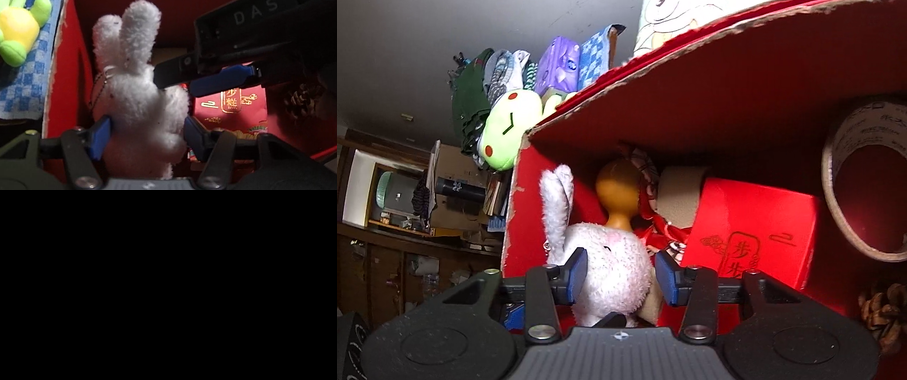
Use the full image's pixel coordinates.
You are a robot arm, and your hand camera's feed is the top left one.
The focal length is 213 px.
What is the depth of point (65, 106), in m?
0.146
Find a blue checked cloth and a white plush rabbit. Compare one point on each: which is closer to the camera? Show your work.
Blue checked cloth: at (10, 95), depth ≈ 28.1 cm
White plush rabbit: at (138, 95), depth ≈ 14.1 cm
Depths: 14.1 < 28.1
Answer: white plush rabbit
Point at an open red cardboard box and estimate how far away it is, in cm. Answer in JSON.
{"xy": [61, 63], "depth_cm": 14.7}
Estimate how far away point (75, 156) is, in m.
0.076
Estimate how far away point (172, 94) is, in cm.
15.2
